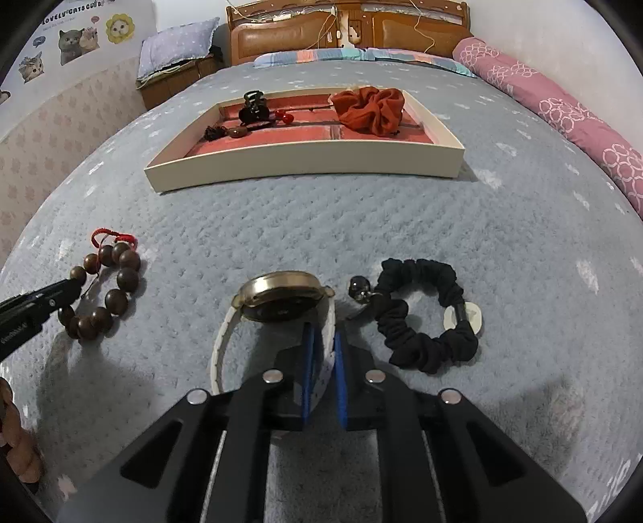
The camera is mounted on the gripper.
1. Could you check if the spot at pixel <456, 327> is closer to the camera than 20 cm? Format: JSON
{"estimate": true}
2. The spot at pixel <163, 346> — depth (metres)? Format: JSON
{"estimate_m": 0.122}
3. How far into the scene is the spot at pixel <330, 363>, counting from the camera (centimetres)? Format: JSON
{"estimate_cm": 10.1}
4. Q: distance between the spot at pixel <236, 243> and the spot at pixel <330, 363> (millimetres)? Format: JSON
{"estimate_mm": 111}
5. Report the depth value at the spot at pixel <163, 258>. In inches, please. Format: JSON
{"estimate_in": 6.5}
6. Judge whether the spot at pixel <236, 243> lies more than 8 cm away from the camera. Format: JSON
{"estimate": true}
